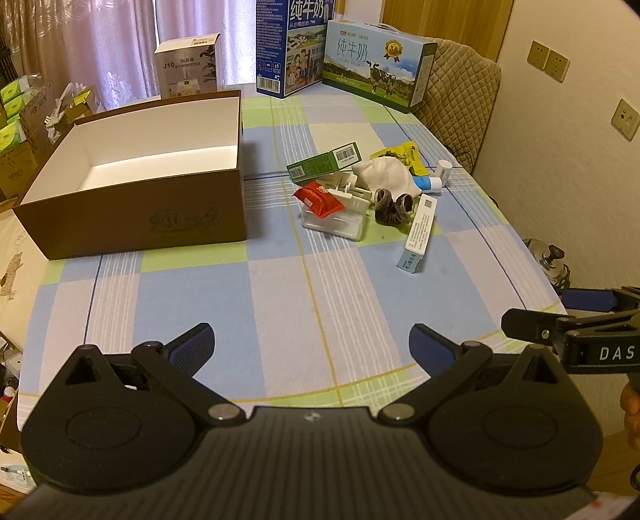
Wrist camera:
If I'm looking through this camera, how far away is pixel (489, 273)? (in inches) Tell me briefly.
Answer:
From the viewpoint of this photo, pixel (489, 273) is 14.7 inches away.
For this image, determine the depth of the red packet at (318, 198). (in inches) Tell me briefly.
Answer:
Looking through the camera, the red packet at (318, 198) is about 14.4 inches away.
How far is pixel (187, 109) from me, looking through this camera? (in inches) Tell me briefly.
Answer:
Pixel (187, 109) appears at a camera distance of 17.0 inches.
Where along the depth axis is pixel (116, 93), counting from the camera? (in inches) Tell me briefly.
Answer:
Pixel (116, 93) has a depth from the camera of 47.9 inches.
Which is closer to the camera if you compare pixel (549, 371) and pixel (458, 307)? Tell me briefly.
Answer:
Between pixel (549, 371) and pixel (458, 307), the one closer to the camera is pixel (549, 371).
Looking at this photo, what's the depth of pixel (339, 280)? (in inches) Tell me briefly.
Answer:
Pixel (339, 280) has a depth from the camera of 13.8 inches.
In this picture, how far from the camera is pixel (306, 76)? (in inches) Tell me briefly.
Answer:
The distance between the lens and pixel (306, 76) is 27.2 inches.
